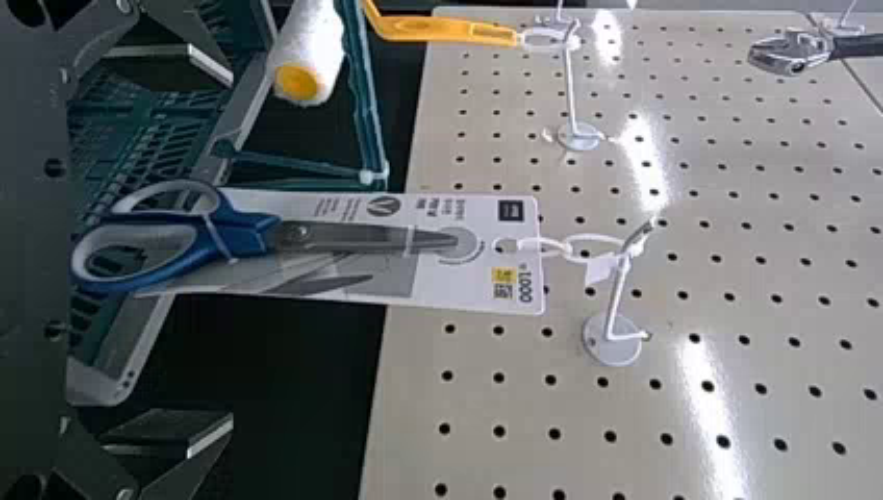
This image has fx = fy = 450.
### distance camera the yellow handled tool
29.4 cm

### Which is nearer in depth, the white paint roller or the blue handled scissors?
the blue handled scissors

